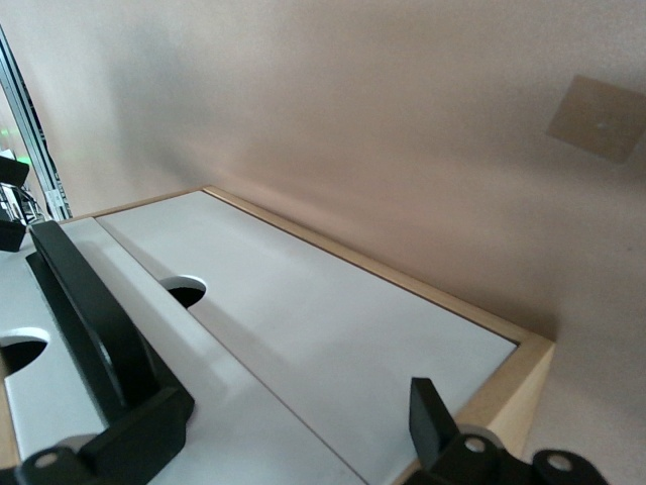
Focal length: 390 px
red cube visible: 0
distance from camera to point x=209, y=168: 14.9 in
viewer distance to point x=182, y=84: 14.3 in
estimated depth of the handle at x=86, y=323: 6.1 in
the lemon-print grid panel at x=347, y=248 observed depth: not visible
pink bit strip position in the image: not in view
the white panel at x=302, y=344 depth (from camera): 7.2 in
